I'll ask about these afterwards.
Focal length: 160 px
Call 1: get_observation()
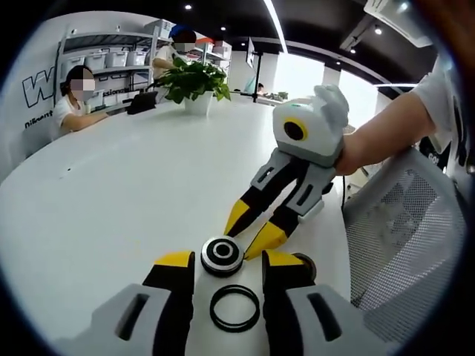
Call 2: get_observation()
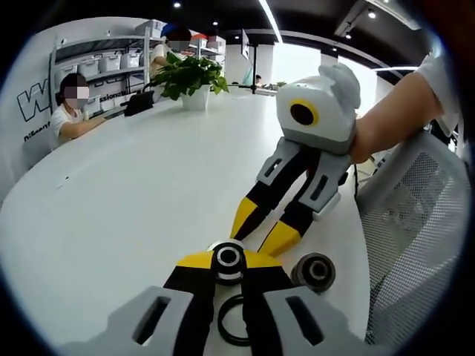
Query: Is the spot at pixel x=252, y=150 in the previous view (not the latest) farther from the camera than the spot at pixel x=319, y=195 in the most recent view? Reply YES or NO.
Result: YES
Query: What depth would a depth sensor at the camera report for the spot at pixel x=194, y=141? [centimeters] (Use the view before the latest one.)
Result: around 41.9 centimeters
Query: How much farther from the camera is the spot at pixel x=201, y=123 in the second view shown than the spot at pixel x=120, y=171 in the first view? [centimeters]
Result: 23.9 centimeters
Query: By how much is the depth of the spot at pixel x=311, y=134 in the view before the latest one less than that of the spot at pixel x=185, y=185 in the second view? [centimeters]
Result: 9.5 centimeters
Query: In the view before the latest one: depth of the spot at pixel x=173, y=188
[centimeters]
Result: around 24.0 centimeters
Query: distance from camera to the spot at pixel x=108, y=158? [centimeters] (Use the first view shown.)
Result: around 29.2 centimeters
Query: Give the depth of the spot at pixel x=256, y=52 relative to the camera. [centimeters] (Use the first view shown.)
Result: around 149.4 centimeters
